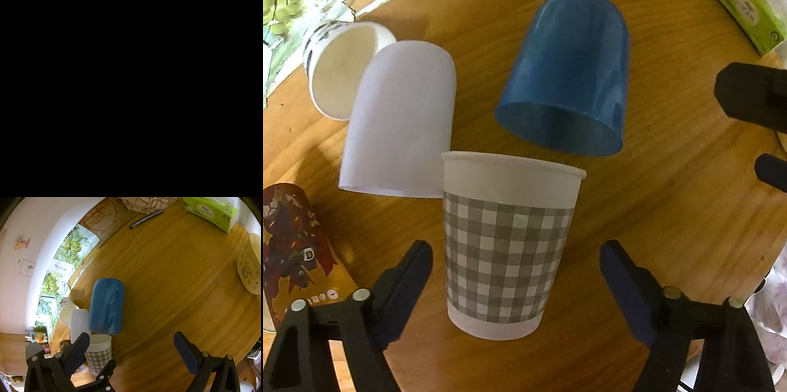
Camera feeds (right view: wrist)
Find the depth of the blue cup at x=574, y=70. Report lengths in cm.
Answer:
~10 cm
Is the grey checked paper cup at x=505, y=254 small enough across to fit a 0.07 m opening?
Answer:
yes
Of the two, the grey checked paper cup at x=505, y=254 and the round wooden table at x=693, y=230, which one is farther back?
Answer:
the round wooden table
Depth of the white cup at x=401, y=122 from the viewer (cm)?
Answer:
~11 cm
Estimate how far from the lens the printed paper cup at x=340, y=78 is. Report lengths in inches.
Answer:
~5 in
